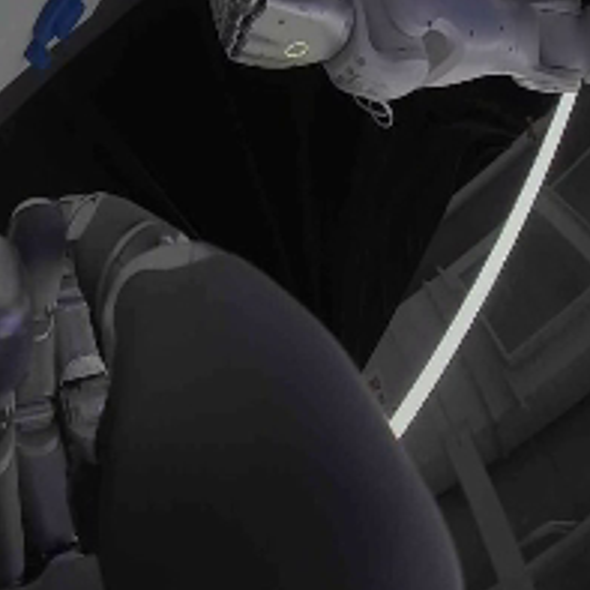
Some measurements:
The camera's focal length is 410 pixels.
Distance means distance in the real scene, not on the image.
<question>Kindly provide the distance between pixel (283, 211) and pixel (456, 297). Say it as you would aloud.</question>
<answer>two hundred sixty-three centimetres</answer>
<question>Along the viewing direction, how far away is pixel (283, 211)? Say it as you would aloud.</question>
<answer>one hundred four centimetres</answer>
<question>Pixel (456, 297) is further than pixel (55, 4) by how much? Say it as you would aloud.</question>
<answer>three hundred six centimetres</answer>
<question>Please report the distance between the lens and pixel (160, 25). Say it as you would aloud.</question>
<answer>seventy-three centimetres</answer>
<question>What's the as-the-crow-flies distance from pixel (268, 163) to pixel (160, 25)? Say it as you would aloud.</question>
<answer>thirty-six centimetres</answer>
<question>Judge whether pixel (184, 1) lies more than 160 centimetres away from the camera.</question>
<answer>no</answer>
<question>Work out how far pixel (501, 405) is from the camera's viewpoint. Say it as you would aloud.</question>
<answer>two hundred thirty-eight centimetres</answer>
